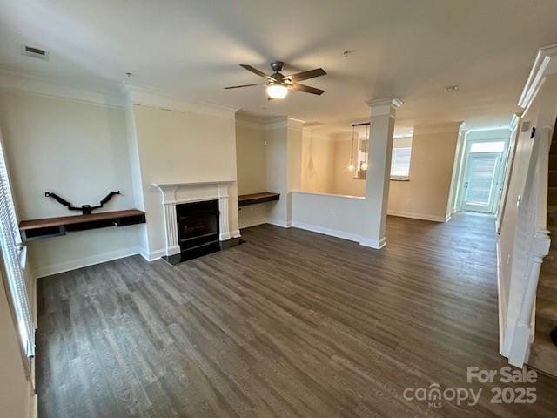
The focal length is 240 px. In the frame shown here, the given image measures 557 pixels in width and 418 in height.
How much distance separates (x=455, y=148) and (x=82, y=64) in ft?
25.8

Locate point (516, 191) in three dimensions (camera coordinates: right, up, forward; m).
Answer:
(3.28, 0.25, 3.26)

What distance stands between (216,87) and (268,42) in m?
1.55

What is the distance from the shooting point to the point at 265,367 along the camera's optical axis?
6.21 feet

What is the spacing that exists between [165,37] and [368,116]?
4.54m

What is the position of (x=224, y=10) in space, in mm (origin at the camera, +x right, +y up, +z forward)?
(-399, 1481, 1763)

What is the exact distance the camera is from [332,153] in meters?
8.69

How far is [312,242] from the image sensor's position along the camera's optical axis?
4.91 m

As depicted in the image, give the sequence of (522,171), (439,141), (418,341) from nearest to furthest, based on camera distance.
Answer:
(418,341) → (522,171) → (439,141)

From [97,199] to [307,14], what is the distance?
154 inches

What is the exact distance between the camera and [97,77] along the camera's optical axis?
3129 mm

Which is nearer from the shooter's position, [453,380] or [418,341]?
[453,380]

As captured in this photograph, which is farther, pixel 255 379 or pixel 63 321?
pixel 63 321

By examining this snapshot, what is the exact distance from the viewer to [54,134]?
3.34m

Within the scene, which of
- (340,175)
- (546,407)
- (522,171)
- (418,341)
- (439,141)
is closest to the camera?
(546,407)

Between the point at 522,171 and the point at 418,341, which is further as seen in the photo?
the point at 522,171

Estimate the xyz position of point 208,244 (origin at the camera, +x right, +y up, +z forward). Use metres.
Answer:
(-1.39, -0.70, 4.68)

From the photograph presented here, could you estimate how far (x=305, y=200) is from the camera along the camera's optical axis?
5.88 metres

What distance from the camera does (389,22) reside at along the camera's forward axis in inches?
74.4

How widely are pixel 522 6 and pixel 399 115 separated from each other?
12.3 ft

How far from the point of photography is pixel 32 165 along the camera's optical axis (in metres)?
3.22

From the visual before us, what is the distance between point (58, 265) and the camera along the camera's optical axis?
11.5ft

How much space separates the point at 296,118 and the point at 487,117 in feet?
14.3
